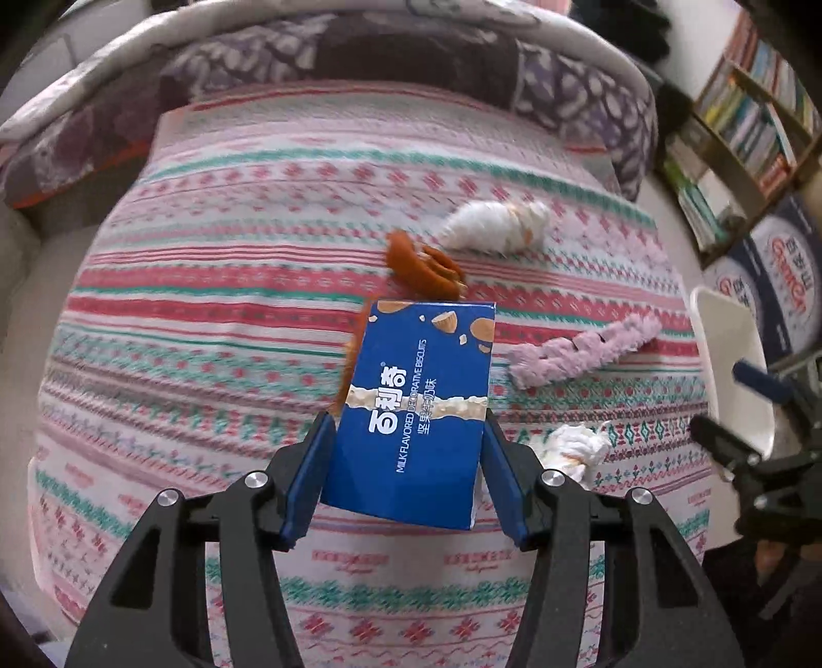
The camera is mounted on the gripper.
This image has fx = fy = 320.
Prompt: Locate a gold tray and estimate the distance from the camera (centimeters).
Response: I can't answer that: there isn't a gold tray in the photo.

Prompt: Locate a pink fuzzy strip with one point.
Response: (580, 354)

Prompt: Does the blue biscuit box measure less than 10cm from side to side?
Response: Yes.

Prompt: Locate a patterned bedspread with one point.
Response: (205, 319)

